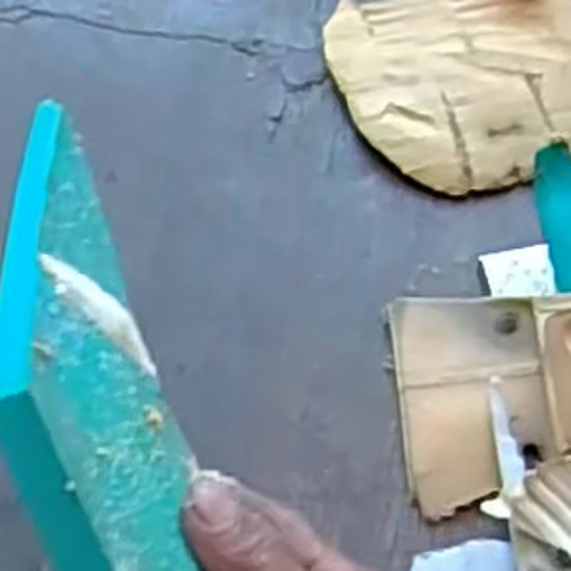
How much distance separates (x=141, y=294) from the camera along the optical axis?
711mm

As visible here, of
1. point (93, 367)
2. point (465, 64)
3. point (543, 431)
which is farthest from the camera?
point (465, 64)

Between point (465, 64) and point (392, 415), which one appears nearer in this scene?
point (392, 415)

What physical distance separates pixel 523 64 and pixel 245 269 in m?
0.221

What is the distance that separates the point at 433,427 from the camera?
63.4 cm

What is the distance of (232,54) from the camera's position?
2.572 ft

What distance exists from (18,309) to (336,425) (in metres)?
0.296

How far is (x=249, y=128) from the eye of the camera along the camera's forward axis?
0.756 metres

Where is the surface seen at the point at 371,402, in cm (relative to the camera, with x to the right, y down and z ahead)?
(4.9, 6.6, 65.3)

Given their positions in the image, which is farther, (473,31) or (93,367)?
(473,31)

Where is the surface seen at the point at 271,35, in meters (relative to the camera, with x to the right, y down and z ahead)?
(-0.009, -0.169, 0.787)

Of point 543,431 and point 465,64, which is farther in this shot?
point 465,64

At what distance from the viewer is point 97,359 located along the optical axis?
397 millimetres

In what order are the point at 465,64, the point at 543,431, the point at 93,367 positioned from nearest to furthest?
the point at 93,367 → the point at 543,431 → the point at 465,64

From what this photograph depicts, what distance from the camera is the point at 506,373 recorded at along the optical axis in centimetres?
63.7

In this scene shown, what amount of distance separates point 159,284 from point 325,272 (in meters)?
0.103

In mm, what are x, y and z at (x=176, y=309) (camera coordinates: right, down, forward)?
(-66, 15, 703)

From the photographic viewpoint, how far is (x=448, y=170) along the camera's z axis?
27.73 inches

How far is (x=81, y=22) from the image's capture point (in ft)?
2.622

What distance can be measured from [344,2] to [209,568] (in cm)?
50.6

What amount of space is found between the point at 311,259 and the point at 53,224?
297mm

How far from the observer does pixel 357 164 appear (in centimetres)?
73.3

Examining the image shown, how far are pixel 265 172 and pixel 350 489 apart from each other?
0.218 meters
